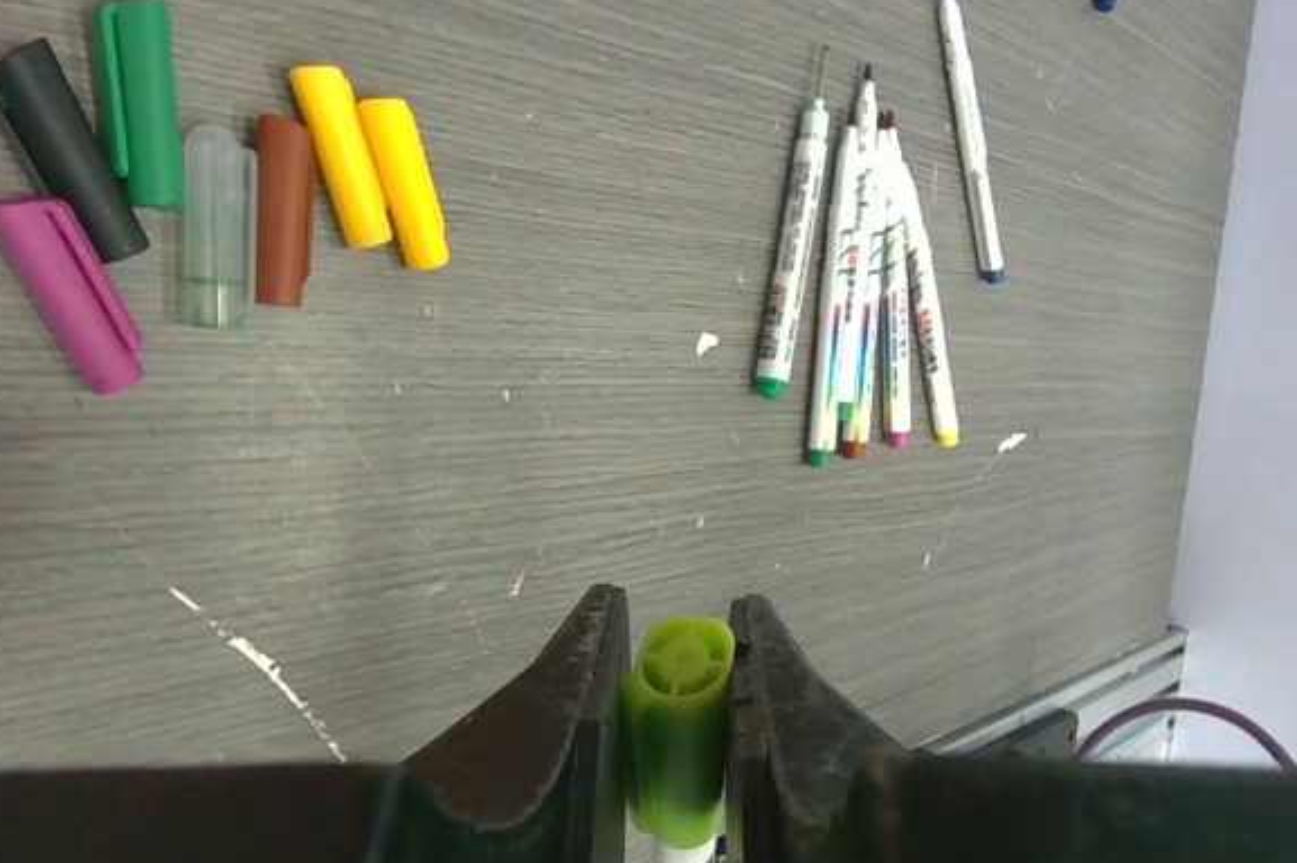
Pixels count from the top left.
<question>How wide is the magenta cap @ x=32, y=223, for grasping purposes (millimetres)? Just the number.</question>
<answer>15</answer>
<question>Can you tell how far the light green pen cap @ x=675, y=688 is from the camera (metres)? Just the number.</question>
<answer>0.117</answer>
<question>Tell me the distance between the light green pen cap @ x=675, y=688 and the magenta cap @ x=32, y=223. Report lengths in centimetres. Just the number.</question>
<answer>16.1</answer>
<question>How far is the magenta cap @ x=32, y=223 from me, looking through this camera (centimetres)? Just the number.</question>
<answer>18.5</answer>
